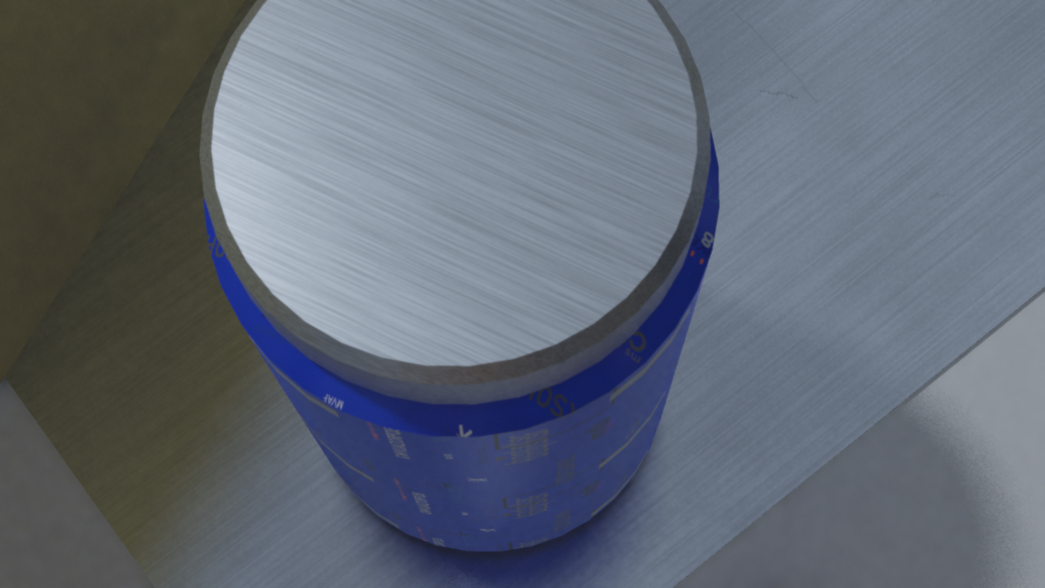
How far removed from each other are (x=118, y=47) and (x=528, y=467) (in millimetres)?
135

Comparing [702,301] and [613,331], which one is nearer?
[613,331]

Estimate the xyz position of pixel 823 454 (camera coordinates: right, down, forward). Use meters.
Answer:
(0.063, 0.034, 0.346)

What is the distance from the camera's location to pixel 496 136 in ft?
0.72

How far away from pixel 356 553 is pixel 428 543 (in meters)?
0.01

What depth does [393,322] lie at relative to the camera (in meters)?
0.21

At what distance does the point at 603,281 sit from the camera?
0.701ft

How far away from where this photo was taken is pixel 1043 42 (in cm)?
37.3

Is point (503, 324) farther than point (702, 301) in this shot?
No

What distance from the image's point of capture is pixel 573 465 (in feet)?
0.88

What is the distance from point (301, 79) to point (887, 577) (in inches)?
7.11

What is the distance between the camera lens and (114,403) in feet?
1.15

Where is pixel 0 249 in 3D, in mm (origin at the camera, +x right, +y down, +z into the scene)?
(-103, -9, 324)

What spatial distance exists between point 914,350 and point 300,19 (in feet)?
0.58

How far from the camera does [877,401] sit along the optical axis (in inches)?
13.76

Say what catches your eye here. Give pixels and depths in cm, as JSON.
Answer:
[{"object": "jar", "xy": [465, 244], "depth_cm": 21.5}]

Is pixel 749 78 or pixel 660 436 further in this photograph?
pixel 749 78

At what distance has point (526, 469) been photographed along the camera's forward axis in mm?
257
